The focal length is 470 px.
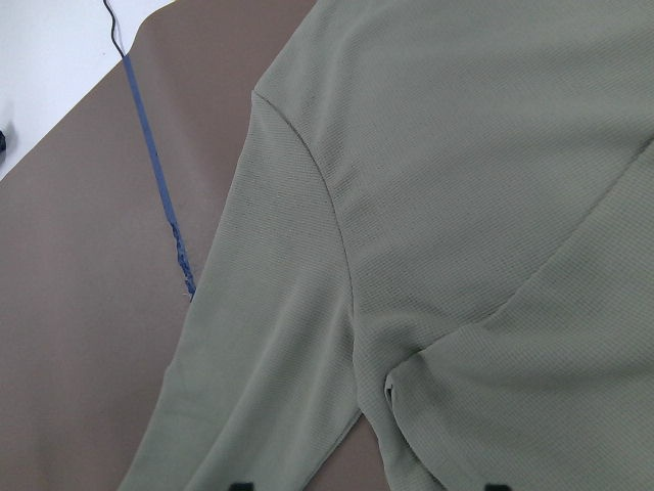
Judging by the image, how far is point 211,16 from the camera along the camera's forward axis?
16.93 inches

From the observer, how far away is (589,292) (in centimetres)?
24.8

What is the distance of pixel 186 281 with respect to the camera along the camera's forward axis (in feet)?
1.317

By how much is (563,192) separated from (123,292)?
37.5cm

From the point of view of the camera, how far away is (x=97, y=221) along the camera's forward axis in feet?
1.557

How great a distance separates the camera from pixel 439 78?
1.015ft

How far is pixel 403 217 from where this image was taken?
30.9 centimetres

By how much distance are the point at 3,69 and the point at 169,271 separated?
701 millimetres

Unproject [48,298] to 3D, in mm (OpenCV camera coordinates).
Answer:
(-296, 57, 499)

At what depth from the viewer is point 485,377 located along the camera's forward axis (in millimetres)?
267

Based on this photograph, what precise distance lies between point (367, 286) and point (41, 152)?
0.448 metres

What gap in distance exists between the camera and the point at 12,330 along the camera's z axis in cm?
52.4

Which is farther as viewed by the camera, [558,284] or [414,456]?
[414,456]

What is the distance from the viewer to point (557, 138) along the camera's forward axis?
0.267 meters

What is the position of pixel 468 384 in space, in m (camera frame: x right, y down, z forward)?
(0.080, 0.080, 0.271)

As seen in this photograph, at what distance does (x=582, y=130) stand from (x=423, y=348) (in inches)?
6.03

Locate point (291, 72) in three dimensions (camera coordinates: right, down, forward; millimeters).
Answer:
(-29, -136, 374)

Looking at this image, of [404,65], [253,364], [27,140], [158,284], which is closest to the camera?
[404,65]

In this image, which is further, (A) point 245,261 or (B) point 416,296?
(A) point 245,261

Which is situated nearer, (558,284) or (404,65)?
(558,284)

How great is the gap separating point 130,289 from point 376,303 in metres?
0.249

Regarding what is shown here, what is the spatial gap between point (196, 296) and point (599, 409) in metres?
0.293

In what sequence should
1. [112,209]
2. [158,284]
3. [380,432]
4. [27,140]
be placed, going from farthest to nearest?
[27,140]
[112,209]
[158,284]
[380,432]
